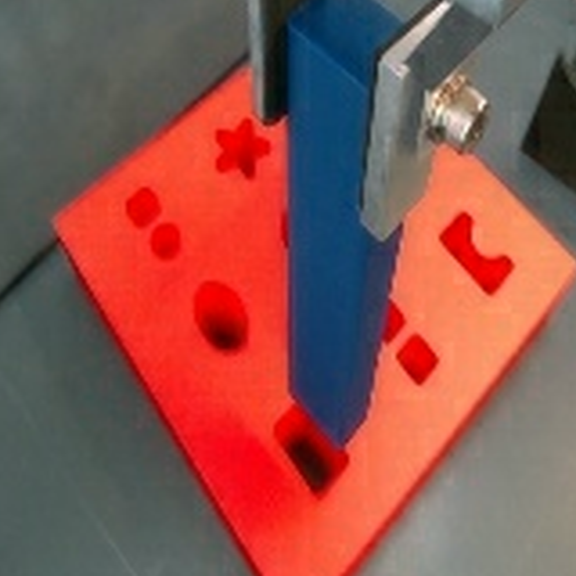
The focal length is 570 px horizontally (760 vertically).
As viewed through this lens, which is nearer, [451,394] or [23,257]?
[451,394]

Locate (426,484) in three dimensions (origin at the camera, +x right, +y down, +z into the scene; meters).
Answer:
(0.083, 0.088, 0.338)

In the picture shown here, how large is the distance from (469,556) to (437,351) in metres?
0.091

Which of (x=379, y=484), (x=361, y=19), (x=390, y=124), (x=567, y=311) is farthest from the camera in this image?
(x=567, y=311)

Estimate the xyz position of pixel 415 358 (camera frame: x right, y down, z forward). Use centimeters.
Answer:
(7.5, 3.1, 33.2)

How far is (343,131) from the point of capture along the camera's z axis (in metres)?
0.144

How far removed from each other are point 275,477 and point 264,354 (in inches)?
2.03

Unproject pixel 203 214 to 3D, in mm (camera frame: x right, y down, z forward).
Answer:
(-52, -35, 351)

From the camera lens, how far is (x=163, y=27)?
0.424 m

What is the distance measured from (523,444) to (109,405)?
0.257 m

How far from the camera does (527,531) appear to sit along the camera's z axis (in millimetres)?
328

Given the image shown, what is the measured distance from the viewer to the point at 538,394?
1.181ft

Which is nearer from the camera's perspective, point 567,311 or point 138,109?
point 567,311

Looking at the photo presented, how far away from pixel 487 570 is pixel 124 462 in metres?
0.216

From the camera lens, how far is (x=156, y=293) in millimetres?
329

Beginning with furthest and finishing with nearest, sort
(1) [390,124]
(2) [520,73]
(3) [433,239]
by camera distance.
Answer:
(2) [520,73]
(3) [433,239]
(1) [390,124]

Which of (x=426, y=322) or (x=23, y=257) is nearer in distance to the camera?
(x=426, y=322)

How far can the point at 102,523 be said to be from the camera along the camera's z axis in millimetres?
328

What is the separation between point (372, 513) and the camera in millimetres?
282

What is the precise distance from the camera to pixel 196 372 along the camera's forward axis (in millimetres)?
311

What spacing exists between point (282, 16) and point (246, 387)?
0.189 m

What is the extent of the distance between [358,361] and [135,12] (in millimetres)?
298

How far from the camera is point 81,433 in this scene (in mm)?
348
